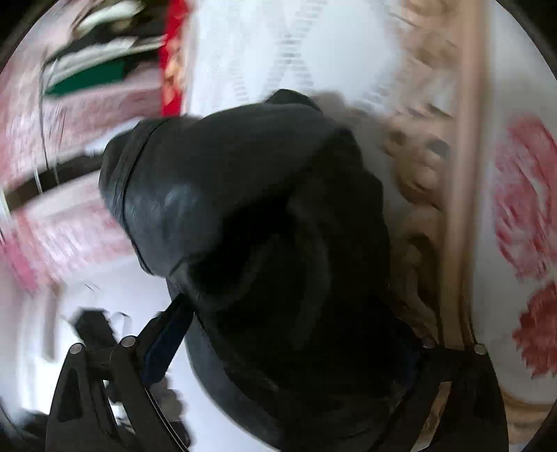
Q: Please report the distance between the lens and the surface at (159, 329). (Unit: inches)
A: 3.1
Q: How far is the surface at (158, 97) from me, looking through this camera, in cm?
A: 109.8
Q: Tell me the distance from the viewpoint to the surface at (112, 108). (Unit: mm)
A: 917
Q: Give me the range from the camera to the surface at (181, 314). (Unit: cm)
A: 9.2
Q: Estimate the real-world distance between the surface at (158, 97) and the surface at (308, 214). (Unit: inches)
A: 63.2
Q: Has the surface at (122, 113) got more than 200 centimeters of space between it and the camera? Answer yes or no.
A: No
